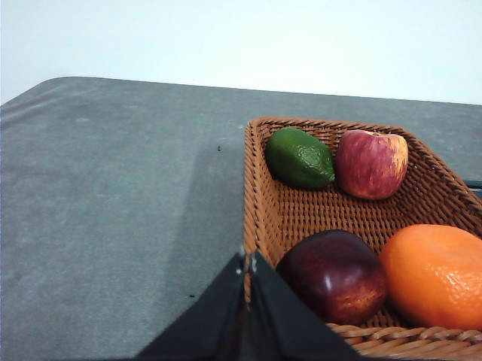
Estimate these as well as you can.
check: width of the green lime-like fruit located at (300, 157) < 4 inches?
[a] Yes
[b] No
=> a
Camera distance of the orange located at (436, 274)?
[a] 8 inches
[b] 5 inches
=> a
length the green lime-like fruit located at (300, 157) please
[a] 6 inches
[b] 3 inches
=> b
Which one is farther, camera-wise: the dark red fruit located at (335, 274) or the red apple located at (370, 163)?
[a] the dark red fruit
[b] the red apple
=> b
